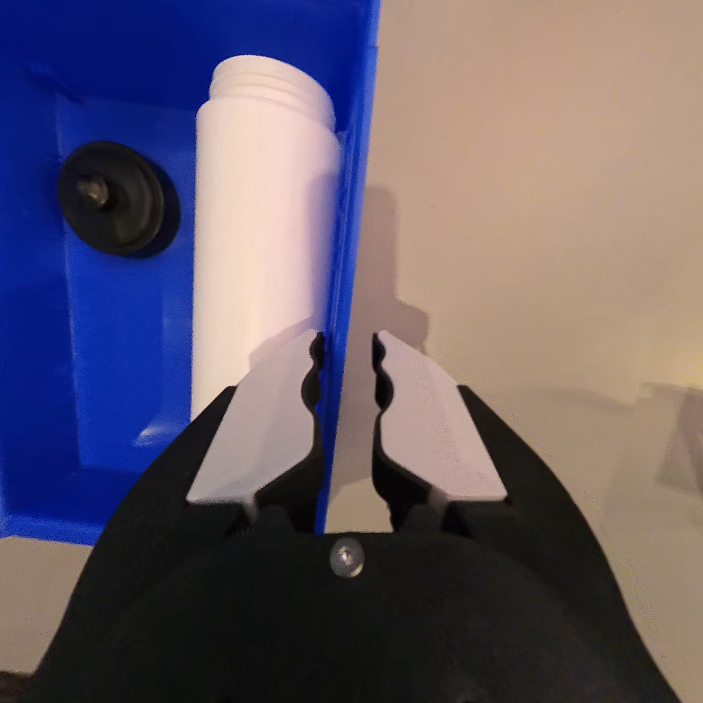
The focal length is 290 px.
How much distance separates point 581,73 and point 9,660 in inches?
26.04

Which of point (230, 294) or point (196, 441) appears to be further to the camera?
point (230, 294)

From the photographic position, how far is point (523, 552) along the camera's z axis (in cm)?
5.4

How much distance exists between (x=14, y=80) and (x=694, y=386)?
1.642 ft

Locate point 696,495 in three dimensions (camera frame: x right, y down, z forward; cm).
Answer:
(30.7, 12.8, 26.2)

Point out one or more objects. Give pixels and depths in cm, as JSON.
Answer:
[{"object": "uncapped white bottle", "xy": [262, 228], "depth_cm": 13.2}]

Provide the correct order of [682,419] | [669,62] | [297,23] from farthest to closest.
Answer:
[682,419]
[669,62]
[297,23]

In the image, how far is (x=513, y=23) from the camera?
175mm

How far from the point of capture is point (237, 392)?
9.3cm

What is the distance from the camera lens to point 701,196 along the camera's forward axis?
0.191 metres

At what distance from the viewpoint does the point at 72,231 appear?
199 millimetres

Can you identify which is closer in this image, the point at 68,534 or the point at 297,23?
the point at 297,23

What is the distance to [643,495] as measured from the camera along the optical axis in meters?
0.259

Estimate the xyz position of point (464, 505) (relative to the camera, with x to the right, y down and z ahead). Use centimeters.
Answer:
(2.4, 3.3, 6.2)

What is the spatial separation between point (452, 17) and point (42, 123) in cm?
25.4

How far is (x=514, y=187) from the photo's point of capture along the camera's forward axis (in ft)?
0.631

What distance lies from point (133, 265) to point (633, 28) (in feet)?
1.133

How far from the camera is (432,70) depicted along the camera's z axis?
181 millimetres
